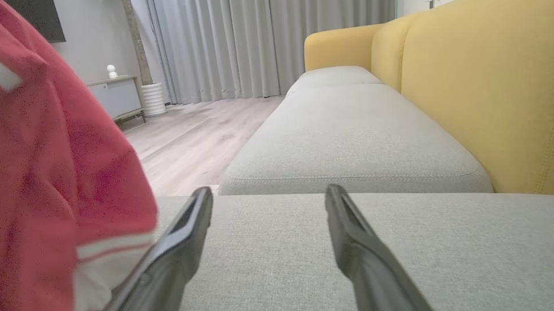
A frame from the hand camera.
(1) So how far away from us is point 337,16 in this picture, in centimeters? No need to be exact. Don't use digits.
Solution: Three hundred forty-two centimetres
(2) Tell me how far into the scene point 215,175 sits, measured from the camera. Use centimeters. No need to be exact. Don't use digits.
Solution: One hundred forty-nine centimetres
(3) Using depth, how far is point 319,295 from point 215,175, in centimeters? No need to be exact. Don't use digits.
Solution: One hundred thirty-one centimetres
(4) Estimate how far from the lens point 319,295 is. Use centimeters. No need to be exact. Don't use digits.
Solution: Twenty-four centimetres
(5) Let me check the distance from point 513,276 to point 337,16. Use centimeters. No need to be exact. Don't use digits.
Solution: Three hundred sixty-five centimetres
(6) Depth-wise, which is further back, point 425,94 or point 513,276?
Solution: Point 425,94
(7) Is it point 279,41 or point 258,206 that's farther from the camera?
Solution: Point 279,41
